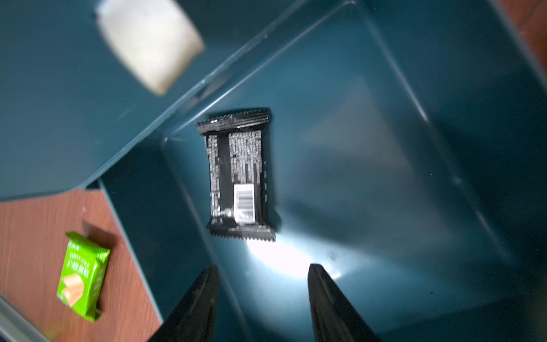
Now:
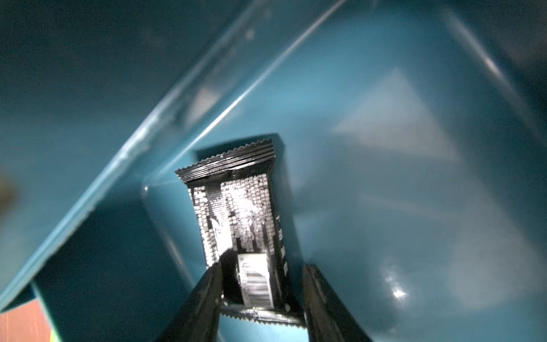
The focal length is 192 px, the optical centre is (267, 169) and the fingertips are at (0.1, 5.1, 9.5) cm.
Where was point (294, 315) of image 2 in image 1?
[268, 229]
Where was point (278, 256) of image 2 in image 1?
[262, 188]
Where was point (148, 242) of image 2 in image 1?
[165, 181]
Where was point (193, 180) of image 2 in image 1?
[208, 132]
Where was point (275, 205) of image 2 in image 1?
[264, 154]
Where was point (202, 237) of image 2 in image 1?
[210, 171]
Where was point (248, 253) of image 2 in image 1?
[242, 183]
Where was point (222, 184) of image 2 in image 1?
[229, 134]
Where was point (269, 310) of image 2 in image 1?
[251, 225]
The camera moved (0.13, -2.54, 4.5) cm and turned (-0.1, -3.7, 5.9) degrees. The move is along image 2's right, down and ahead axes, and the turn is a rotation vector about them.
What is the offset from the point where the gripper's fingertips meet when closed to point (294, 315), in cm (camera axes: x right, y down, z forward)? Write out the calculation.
Match in image 1: (268, 229)
Lens distortion: small
Without the rotation = (268, 229) rotated by (0.1, 3.7, -5.9) degrees = (287, 228)
Shift in y = 228 - 315 = -87 px
Pixels from centre = 228 - 169 = 59 px
Depth = (focal length × move down - pixels from centre × move ahead) / shift = (192 × (-2.54) - 59 × 4.5) / (-87) = (-487.68 - 265.5) / (-87) = -753.18 / (-87) = 8.7 cm
Right of the camera ≈ 1.2 cm
Down from the camera ≈ 6.2 cm
From the fingertips = (right, down, depth) - fingertips = (1.2, 6.2, 8.7) - (0.1, 5.1, 9.5) = (1.1, 1.1, -0.8) cm
Between the fingers? yes
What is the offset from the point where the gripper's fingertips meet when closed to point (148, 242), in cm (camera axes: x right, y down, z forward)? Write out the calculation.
Match in image 1: (165, 181)
Lens distortion: small
Without the rotation = (165, 181) rotated by (0.1, 3.7, -5.9) degrees = (182, 190)
Shift in y = 190 - 242 = -52 px
Pixels from centre = 190 - 169 = 21 px
Depth = (focal length × move down - pixels from centre × move ahead) / shift = (192 × (-2.54) - 21 × 4.5) / (-52) = (-487.68 - 94.5) / (-52) = -582.18 / (-52) = 11.2 cm
Right of the camera ≈ -6.9 cm
Down from the camera ≈ 4.0 cm
From the fingertips = (right, down, depth) - fingertips = (-6.9, 4.0, 11.2) - (0.1, 5.1, 9.5) = (-7.0, -1.1, 1.7) cm
Between the fingers? no
